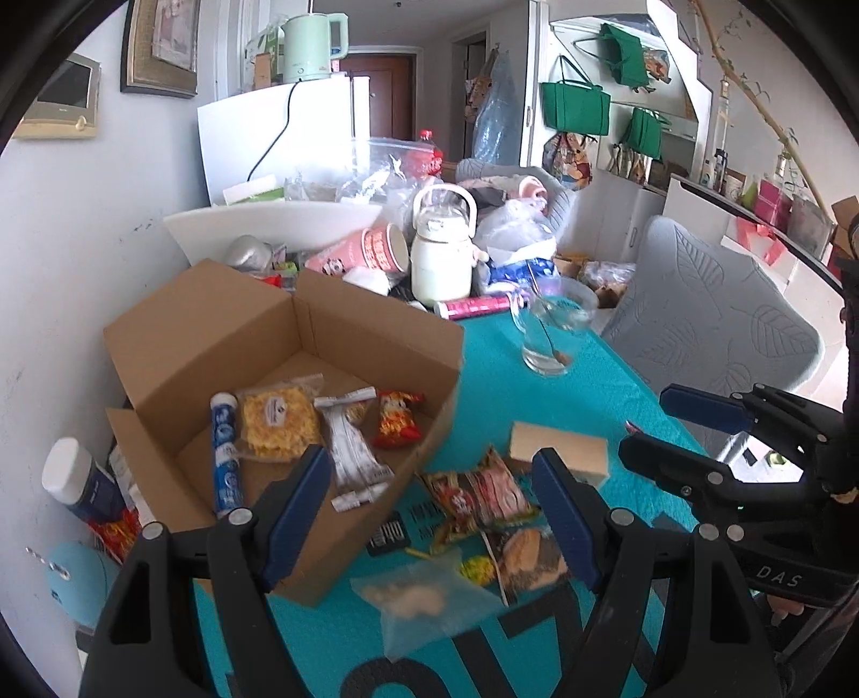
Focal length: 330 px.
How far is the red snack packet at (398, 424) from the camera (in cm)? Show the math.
Physical span ~ 5.6 cm
Opposite edges: (397, 446), (400, 391)
Span in the image = sqrt((400 - 397)**2 + (446 - 391)**2) = 55 px
Depth = focal length * physical span / span in the image = 330 * 5.6 / 55 = 33.6 cm
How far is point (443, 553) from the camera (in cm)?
23.3
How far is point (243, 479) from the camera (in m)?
0.279
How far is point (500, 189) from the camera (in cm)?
60.8
